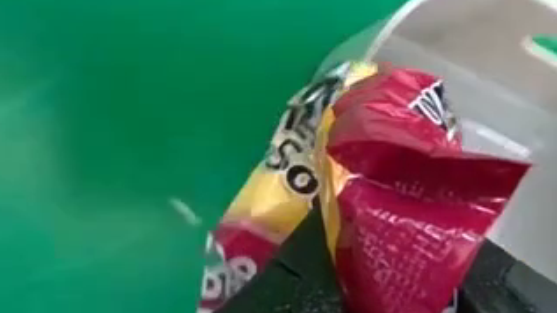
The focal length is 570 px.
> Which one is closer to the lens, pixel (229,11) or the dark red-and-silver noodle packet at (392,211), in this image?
dark red-and-silver noodle packet at (392,211)
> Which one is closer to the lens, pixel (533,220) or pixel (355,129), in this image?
pixel (355,129)
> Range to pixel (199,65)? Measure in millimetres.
182
